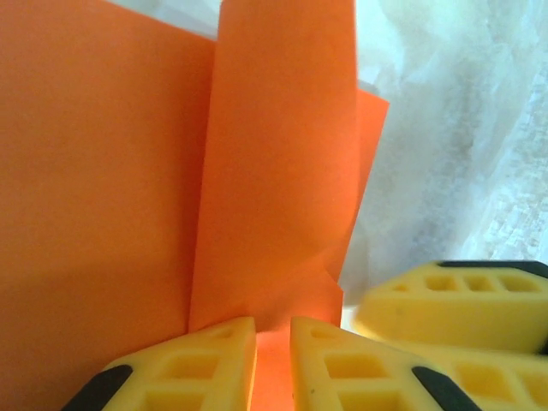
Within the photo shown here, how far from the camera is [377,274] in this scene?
13.3 centimetres

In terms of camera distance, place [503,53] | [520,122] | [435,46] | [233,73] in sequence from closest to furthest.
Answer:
[233,73], [435,46], [503,53], [520,122]

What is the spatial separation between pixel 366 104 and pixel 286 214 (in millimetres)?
44

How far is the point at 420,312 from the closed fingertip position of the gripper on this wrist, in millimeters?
43

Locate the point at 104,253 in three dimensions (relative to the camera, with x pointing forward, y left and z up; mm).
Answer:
(61, 30, -8)

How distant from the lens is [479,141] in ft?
0.54

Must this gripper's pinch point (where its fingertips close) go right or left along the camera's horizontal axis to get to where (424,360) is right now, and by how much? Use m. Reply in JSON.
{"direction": "right", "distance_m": 0.030}

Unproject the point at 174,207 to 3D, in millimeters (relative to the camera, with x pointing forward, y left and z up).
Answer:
(68, 19, 0)

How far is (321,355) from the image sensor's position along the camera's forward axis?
0.07 meters

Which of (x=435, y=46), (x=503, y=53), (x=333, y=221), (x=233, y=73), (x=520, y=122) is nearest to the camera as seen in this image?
(x=233, y=73)

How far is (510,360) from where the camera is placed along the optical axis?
0.07 metres

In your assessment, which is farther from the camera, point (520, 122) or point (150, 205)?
point (520, 122)

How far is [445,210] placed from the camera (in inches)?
6.30

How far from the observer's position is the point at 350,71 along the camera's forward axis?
0.235 feet

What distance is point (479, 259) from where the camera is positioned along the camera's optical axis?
222 millimetres

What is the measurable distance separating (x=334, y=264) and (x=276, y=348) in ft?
0.10

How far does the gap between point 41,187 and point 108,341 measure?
0.109ft

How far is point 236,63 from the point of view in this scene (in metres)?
0.06

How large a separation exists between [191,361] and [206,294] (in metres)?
0.01

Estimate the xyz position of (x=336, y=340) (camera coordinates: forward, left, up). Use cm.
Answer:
(7.4, -1.5, -2.9)

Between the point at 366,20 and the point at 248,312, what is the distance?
0.268 feet

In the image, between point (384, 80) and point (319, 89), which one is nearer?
point (319, 89)

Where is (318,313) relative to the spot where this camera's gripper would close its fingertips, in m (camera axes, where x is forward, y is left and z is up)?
(0.007, -0.014, 0.003)

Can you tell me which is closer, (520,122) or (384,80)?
(384,80)

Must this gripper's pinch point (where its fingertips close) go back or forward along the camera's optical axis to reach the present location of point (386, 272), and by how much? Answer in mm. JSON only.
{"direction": "forward", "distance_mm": 44}

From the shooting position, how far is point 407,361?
0.07 metres
